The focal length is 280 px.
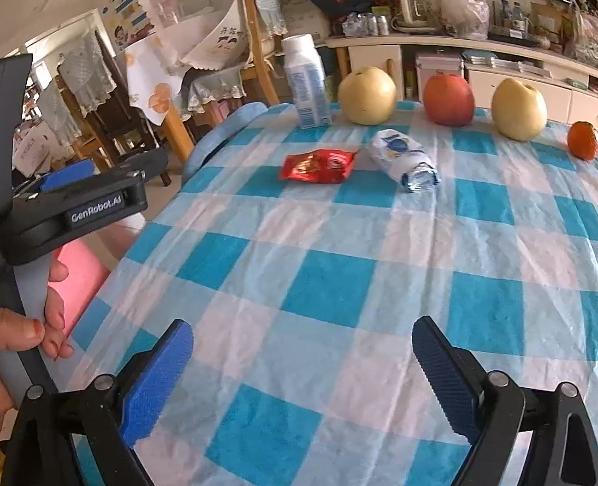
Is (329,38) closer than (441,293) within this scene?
No

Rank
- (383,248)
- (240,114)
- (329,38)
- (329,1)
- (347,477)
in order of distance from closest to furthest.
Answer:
(347,477) < (383,248) < (240,114) < (329,1) < (329,38)

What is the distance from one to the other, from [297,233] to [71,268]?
263mm

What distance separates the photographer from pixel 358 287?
19.0cm

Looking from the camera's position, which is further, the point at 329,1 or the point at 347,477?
the point at 329,1

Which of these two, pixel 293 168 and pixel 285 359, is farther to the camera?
pixel 293 168

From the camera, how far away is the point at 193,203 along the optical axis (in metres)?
0.319

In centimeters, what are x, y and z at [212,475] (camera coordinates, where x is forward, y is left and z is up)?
(12.0, 5.2, -13.7)

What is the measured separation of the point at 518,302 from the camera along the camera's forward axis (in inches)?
5.72

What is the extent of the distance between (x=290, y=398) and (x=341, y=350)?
42 mm

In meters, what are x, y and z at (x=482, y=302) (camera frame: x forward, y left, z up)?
(0.155, -0.119, -0.039)

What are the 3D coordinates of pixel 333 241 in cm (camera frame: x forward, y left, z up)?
(22.5, -2.7, 0.1)

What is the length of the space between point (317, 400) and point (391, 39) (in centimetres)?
133.1

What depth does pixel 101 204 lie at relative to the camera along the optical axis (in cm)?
10.9

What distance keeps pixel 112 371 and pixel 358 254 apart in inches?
8.89

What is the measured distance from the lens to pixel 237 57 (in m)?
1.184

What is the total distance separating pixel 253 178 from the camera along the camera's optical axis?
1.056ft

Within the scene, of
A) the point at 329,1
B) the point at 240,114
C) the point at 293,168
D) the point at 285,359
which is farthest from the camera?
the point at 329,1

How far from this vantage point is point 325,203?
260 mm

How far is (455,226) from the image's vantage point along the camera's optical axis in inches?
7.98

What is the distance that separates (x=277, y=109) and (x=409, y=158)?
1.062 feet

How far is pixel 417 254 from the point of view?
196 millimetres

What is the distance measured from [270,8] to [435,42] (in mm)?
776
